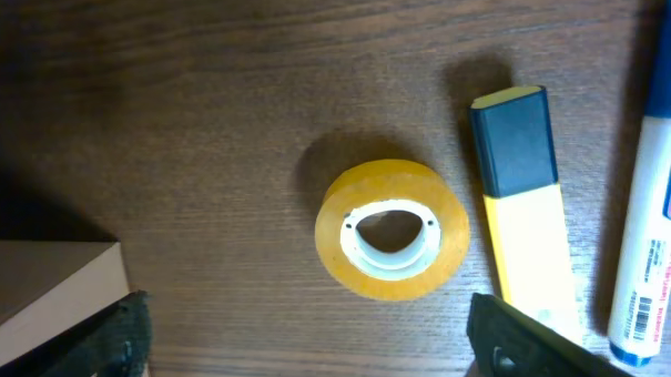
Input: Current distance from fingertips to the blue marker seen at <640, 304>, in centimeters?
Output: About 13 centimeters.
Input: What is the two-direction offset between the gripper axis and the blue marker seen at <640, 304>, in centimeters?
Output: 12 centimeters right and 3 centimeters down.
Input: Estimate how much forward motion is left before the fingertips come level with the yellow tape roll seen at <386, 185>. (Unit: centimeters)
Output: About 4 centimeters.
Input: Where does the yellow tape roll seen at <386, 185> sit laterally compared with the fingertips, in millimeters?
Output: 26 millimeters right.
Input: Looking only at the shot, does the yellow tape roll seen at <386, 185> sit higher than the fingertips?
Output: Yes.
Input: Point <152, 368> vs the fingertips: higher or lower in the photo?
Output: Lower.
